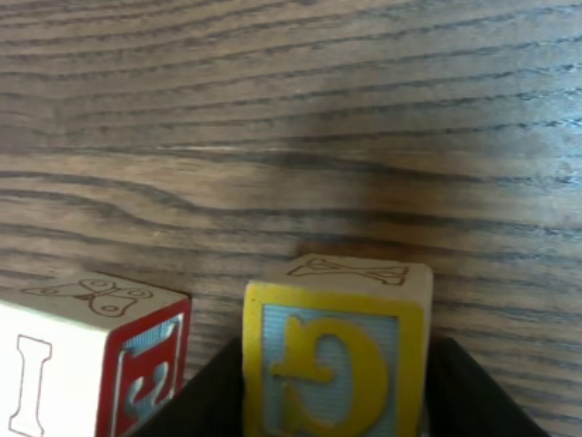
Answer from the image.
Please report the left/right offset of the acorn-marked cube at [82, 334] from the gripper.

46mm left, approximately.

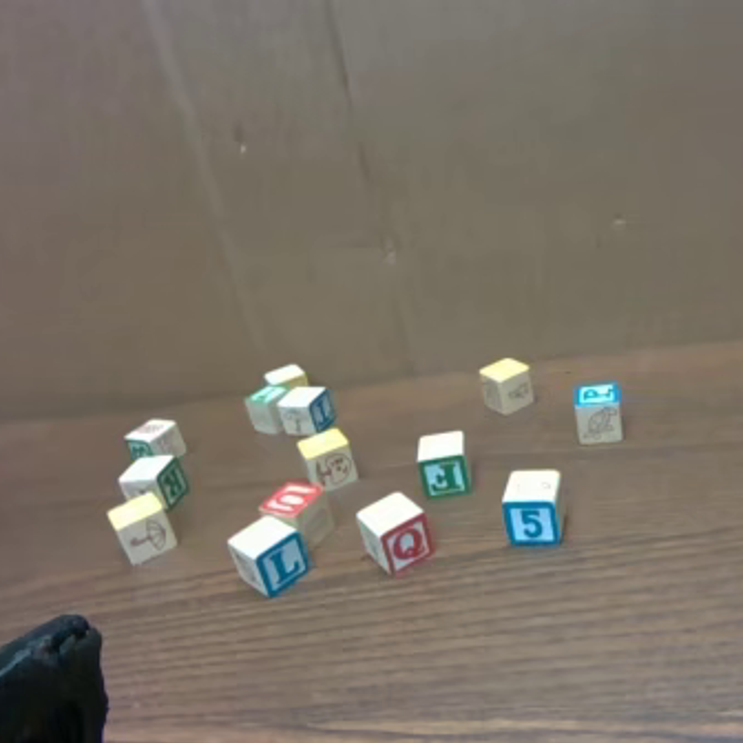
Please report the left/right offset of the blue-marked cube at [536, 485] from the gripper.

31mm right, approximately.

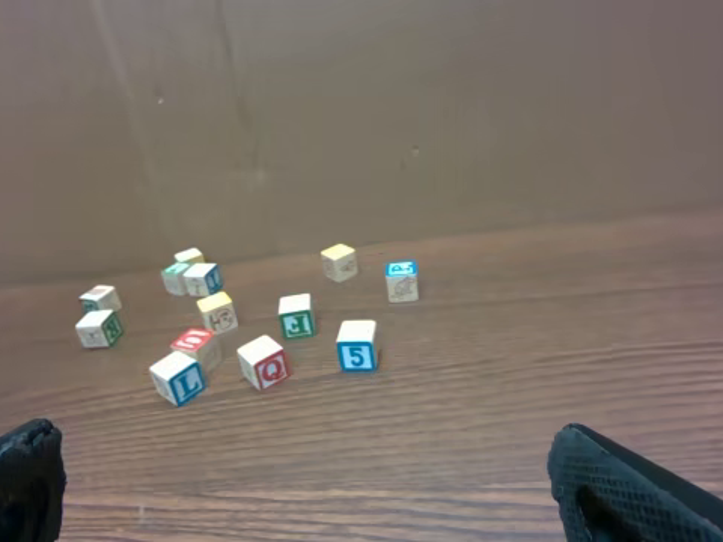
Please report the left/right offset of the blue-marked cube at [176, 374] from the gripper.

117mm left, approximately.

